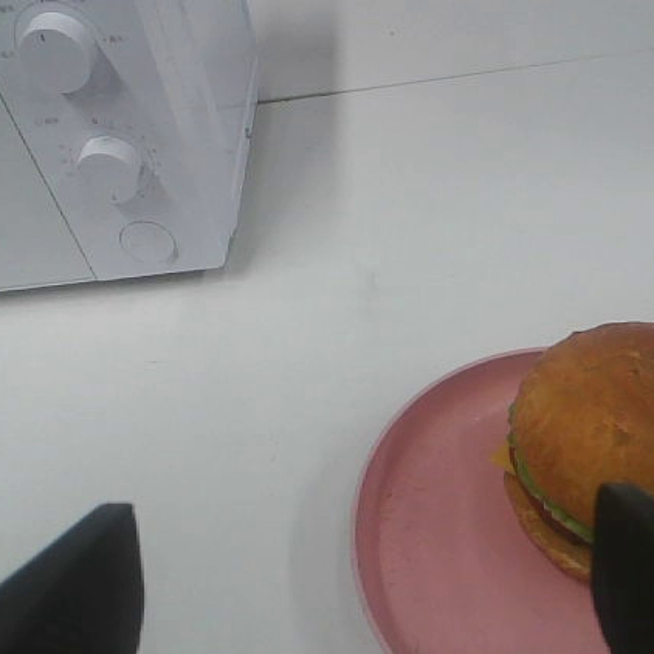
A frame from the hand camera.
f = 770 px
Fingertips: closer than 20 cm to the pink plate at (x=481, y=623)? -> No.
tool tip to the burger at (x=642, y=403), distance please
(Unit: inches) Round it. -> 9 in.
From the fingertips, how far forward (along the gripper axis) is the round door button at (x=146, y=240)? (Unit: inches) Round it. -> 16 in.
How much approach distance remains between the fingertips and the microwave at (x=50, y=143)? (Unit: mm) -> 375 mm.
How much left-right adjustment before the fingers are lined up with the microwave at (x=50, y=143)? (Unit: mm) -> Left 172 mm.
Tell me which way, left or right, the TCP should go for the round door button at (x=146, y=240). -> Left.
